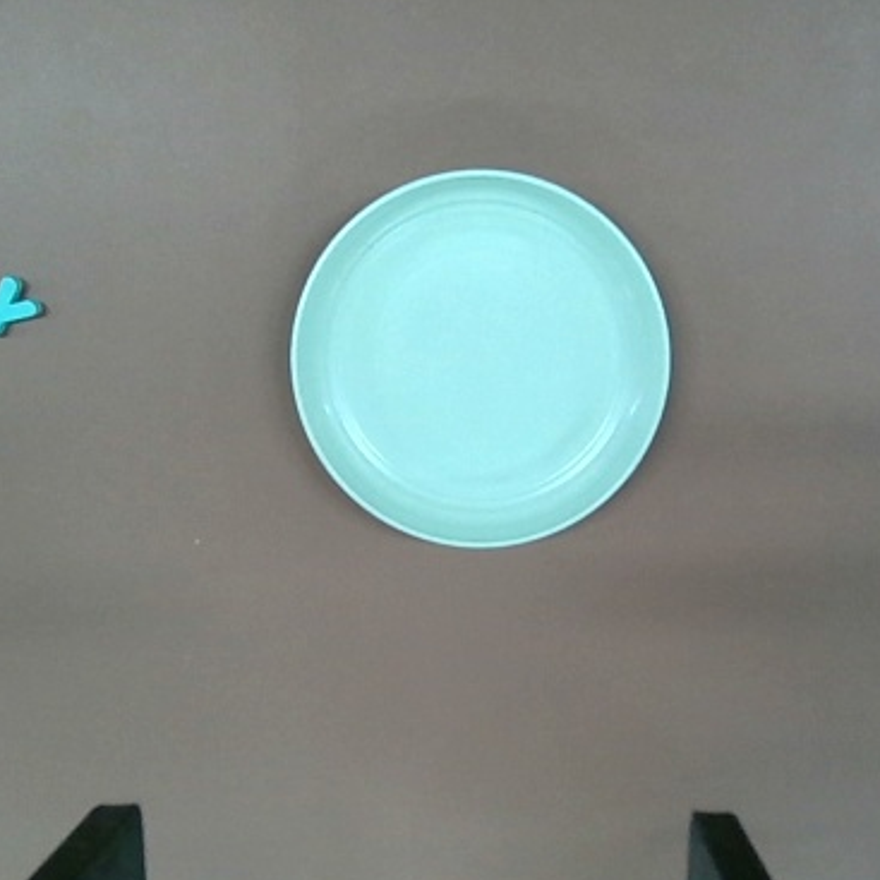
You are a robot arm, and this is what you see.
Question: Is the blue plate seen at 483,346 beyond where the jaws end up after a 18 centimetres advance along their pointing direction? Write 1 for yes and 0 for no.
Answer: 1

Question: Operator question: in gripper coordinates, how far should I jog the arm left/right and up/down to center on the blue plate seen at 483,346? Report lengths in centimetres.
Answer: 1.3 centimetres right, 10.0 centimetres up

